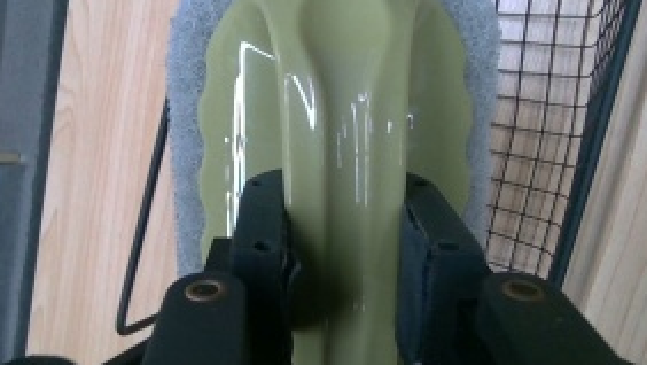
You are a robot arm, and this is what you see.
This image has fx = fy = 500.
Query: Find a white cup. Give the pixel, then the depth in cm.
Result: I don't see a white cup.
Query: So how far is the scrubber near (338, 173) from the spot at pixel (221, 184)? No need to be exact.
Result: approximately 3 cm
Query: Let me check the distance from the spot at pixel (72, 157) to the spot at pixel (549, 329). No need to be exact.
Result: approximately 38 cm
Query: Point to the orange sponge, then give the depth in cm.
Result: No orange sponge in view, so I can't say.
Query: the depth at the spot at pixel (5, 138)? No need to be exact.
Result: approximately 133 cm
